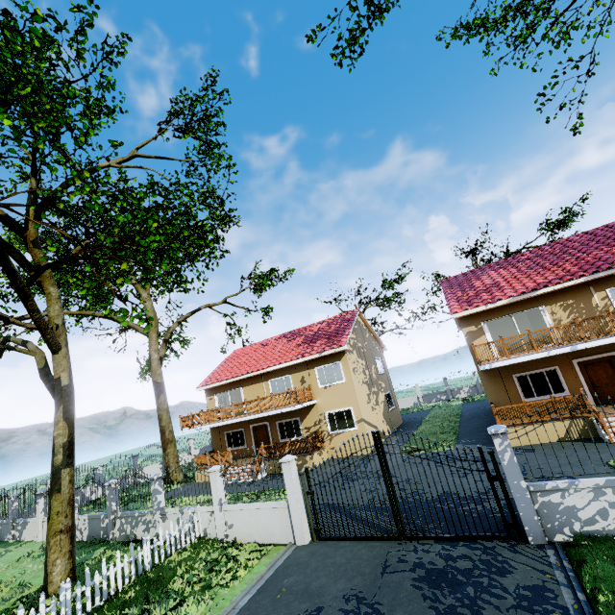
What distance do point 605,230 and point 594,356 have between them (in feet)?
28.6

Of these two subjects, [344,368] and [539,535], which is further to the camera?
[344,368]

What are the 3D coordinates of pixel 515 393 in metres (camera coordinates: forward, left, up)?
(15.94, -10.78, -4.46)

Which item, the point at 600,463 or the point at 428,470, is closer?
the point at 600,463

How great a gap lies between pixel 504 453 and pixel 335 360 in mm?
13535

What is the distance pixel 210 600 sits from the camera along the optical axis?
771cm

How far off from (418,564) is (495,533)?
2125 millimetres

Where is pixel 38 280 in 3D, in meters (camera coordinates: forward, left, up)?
(12.36, 10.80, 1.10)

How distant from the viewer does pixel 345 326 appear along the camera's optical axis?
23.1 m

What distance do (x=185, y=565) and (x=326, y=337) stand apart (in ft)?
49.3

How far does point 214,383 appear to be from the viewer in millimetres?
24625

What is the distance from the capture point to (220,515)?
36.3 feet

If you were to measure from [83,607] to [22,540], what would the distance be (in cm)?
1401

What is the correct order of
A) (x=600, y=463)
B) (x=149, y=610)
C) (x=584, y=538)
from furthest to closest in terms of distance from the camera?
1. (x=600, y=463)
2. (x=149, y=610)
3. (x=584, y=538)

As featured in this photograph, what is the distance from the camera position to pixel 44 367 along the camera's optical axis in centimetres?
1183

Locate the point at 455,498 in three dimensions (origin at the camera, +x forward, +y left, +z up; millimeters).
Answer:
(10289, -4968, -6382)

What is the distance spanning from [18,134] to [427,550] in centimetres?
1204

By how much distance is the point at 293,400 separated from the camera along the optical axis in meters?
18.9

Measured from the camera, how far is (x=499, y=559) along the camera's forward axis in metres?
6.78

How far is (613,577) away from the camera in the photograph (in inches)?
211

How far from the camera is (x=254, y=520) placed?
10555 mm

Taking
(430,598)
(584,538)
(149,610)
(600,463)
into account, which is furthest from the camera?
(600,463)

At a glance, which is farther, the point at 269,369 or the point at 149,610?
the point at 269,369
